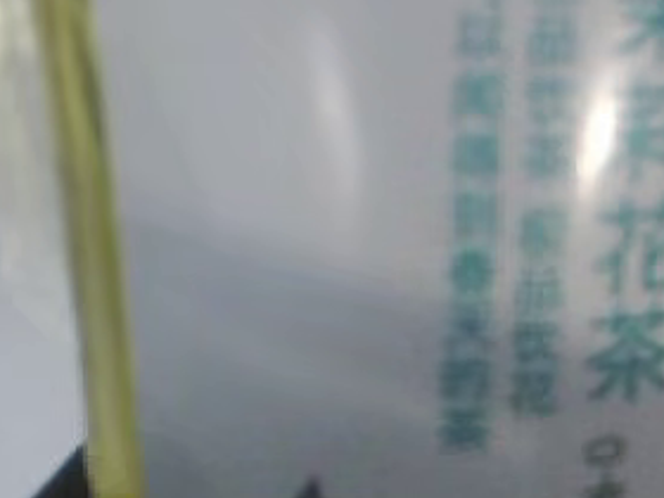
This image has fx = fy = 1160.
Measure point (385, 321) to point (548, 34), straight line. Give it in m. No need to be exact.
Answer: 0.02 m.
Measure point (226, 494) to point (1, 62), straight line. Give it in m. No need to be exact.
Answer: 0.08 m.
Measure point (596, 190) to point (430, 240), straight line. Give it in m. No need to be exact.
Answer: 0.01 m.
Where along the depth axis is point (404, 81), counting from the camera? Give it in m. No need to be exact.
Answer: 0.06 m.
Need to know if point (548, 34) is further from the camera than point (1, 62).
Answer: No.
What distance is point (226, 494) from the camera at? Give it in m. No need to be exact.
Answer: 0.08 m.
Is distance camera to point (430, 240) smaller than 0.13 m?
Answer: Yes.
